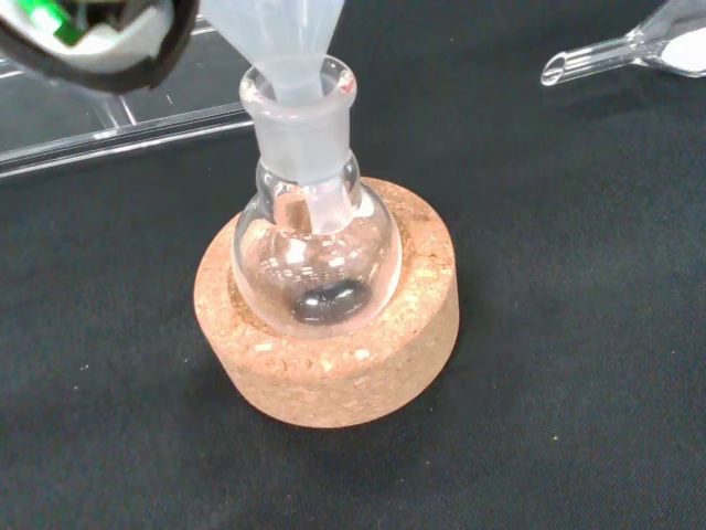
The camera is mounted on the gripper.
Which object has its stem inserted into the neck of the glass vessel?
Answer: Funnel
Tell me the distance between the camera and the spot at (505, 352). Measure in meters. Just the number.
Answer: 0.205
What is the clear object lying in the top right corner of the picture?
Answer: It is a piece of clear glassware with a narrow, open-ended tube.
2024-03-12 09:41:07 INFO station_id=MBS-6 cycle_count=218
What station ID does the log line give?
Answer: MBS-6
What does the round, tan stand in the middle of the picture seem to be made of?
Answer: It seems to be made of cork.
